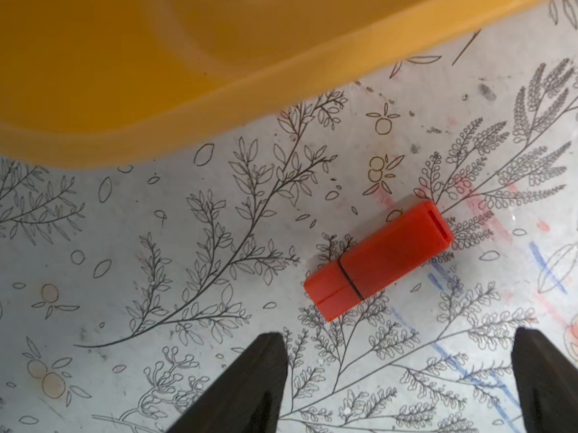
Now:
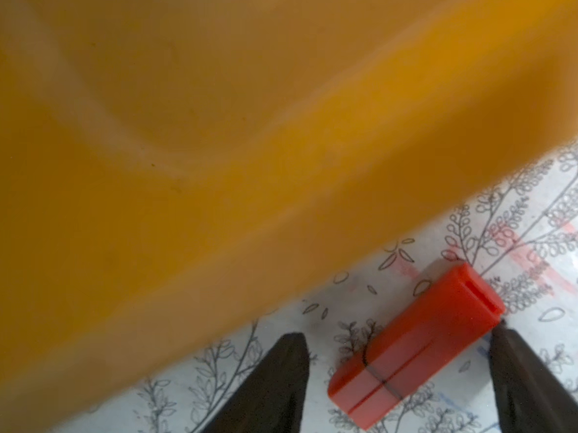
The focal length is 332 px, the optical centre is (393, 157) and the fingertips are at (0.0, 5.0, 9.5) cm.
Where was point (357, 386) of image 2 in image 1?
[327, 283]
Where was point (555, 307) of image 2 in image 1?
[493, 250]
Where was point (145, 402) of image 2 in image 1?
[146, 275]
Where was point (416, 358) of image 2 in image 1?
[378, 268]
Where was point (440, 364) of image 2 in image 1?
[396, 276]
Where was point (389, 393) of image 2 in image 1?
[352, 293]
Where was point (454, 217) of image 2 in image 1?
[429, 163]
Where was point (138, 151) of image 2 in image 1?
[196, 60]
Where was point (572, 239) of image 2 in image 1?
[514, 197]
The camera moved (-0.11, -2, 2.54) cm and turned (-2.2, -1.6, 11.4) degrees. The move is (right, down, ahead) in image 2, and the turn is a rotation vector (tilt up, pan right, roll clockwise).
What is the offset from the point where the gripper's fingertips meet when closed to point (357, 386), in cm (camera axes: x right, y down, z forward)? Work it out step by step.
In image 1: (327, 283)
Lens distortion: small
Corrected for the turn = (327, 283) rotated by (2.2, 1.6, -11.4) degrees = (362, 278)
Parallax in y = 278 − 386 = -108 px
Pixels from centre = 278 − 157 = 121 px
Depth = (focal length × move down − pixels from centre × move ahead) ÷ parallax = (332 × (-2) − 121 × 2.54) ÷ (-108) = (-664 − 307.34) ÷ (-108) = -971.34 ÷ (-108) = 9.0 cm
Right of the camera ≈ -1.0 cm
Down from the camera ≈ 5.8 cm
Offset = (right, down, depth) − fingertips = (-1.0, 5.8, 9.0) − (0.0, 5.0, 9.5) = (-1.0, 0.8, -0.5) cm
Between the fingers? yes
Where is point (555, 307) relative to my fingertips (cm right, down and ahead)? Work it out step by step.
In image 1: (493, 250)
Lens distortion: small
Corrected for the turn = (493, 250) rotated by (2.2, 1.6, -11.4) degrees = (517, 215)
Parallax in y = 215 − 307 = -92 px
Pixels from centre = 215 − 157 = 58 px
Depth = (focal length × move down − pixels from centre × move ahead) ÷ parallax = (332 × (-2) − 58 × 2.54) ÷ (-92) = (-664 − 147.32) ÷ (-92) = -811.32 ÷ (-92) = 8.8 cm
Right of the camera ≈ 4.3 cm
Down from the camera ≈ 3.7 cm
Offset = (right, down, depth) − fingertips = (4.3, 3.7, 8.8) − (0.0, 5.0, 9.5) = (4.3, -1.3, -0.7) cm
Between the fingers? maybe
